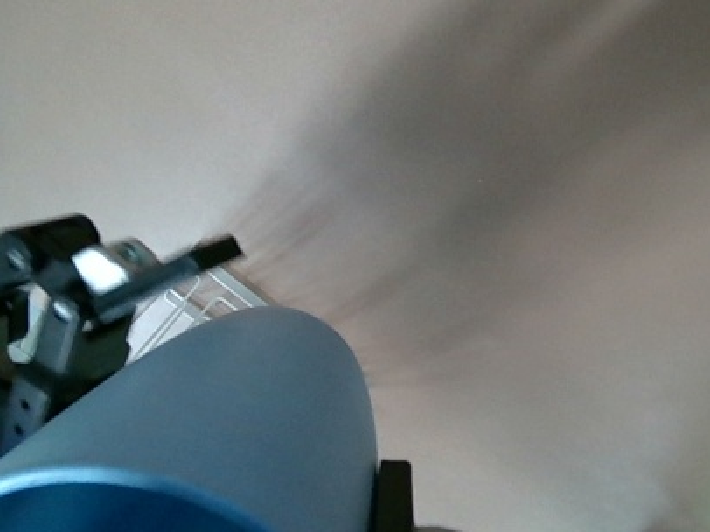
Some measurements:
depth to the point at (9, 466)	11.0 centimeters
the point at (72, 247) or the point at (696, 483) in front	the point at (72, 247)
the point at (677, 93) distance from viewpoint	32.6 centimeters
